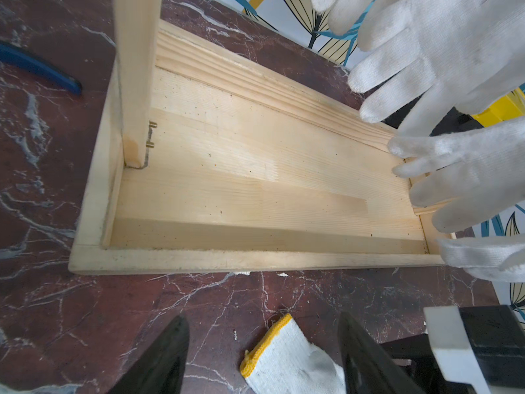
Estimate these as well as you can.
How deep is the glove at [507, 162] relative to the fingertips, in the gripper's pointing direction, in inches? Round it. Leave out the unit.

4

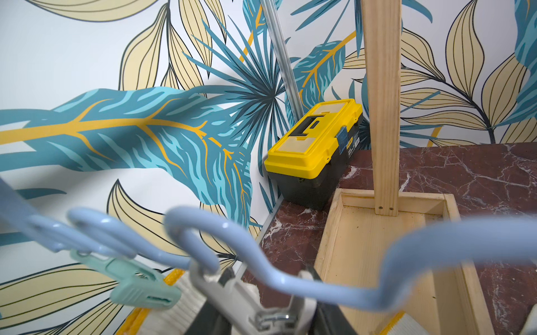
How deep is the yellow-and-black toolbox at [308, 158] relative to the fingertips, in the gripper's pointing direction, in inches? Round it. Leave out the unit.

14

